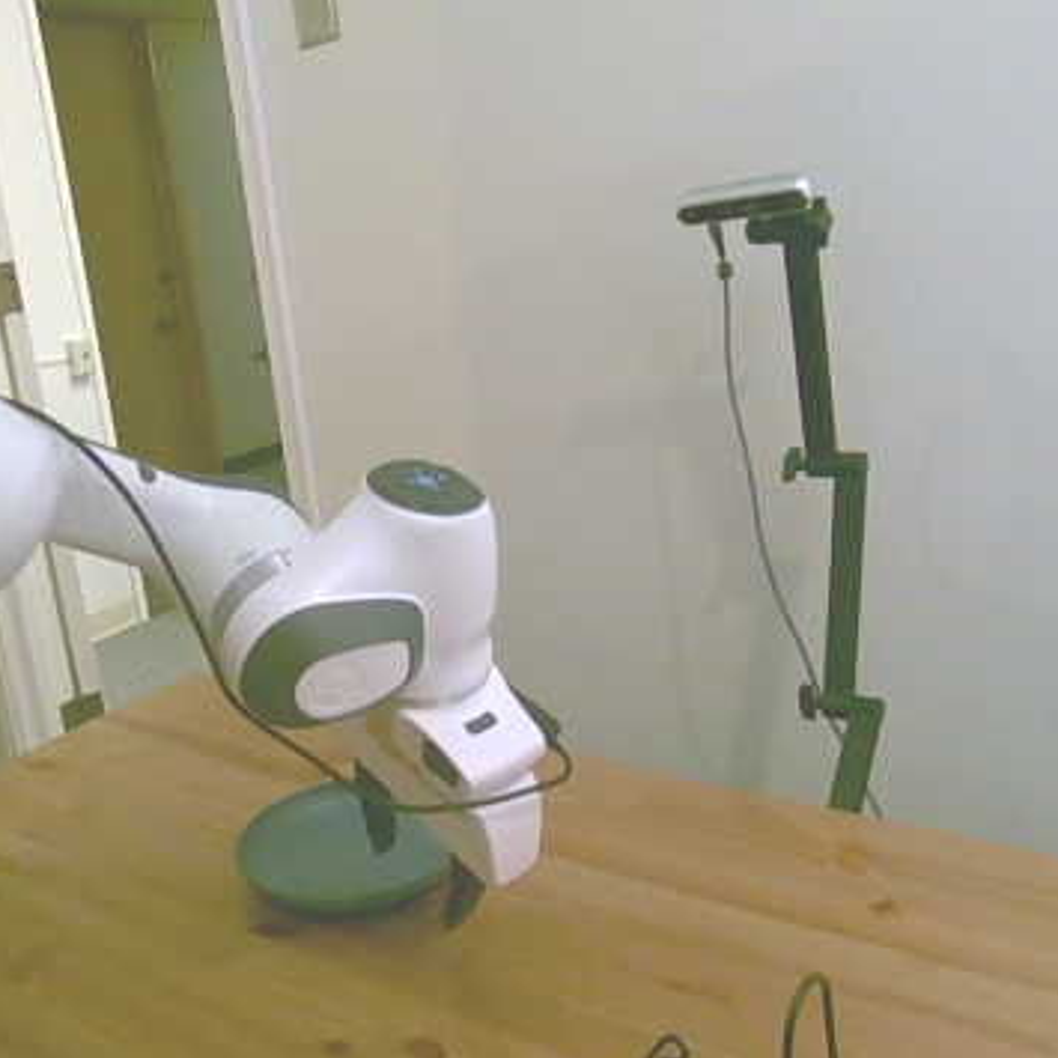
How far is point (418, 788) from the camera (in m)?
0.772
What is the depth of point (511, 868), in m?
0.723
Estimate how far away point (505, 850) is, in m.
0.712
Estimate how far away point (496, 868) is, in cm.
71.7
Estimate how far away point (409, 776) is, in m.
0.777
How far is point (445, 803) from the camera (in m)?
0.748
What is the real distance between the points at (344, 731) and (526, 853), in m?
0.171
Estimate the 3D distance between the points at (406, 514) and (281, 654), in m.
0.102
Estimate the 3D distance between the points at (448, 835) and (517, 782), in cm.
7.4
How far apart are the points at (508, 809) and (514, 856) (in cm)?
3.6
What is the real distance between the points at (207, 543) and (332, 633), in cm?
11.0
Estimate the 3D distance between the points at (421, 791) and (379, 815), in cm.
10.1
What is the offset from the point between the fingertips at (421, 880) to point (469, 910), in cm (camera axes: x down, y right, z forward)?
0.9, 3.1, -4.2
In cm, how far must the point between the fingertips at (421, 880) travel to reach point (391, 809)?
5.6
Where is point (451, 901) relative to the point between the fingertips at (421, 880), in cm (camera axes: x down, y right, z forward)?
-0.1, 1.8, -5.4
